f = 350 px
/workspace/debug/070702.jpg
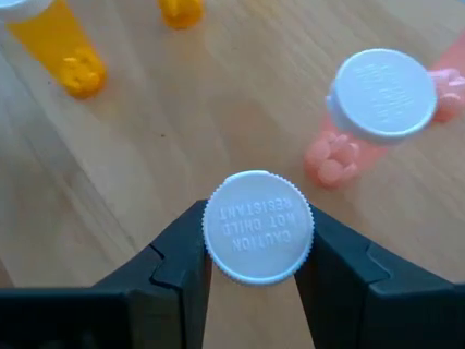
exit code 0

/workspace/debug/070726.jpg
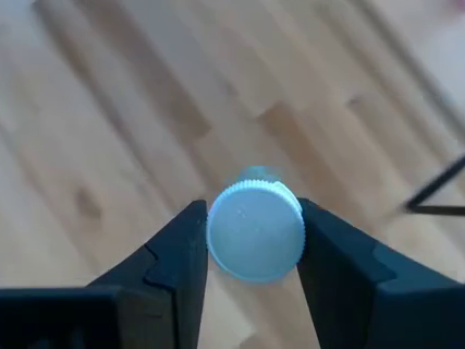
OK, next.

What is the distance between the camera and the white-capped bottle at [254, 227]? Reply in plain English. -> The white-capped bottle at [254, 227] lies at roughly 0.09 m from the camera.
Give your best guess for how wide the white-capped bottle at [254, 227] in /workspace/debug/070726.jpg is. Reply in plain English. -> A grasp on the white-capped bottle at [254, 227] in /workspace/debug/070726.jpg requires a jaw opening of about 0.03 m.
